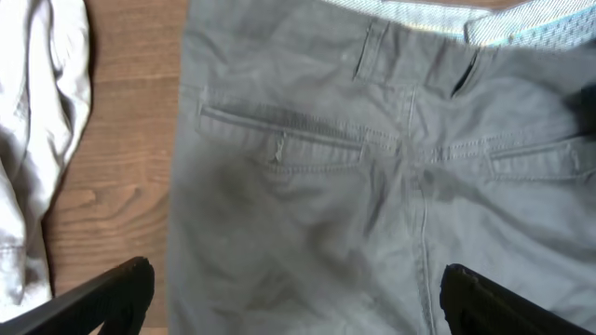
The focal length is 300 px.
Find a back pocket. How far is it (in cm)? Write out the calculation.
Location: (562, 161)
Endpoints: (542, 145), (547, 179)
Span in pixels = sqrt((547 - 542)**2 + (179 - 145)**2) = 34 px
True span ~ 2.9 cm
Depth = focal length * true span / span in pixels = 300 * 2.9 / 34 = 25.6 cm
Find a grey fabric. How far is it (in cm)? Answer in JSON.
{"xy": [386, 153], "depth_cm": 25.2}
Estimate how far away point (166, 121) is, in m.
0.254
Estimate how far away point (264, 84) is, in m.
0.251
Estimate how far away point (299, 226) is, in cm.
25.7
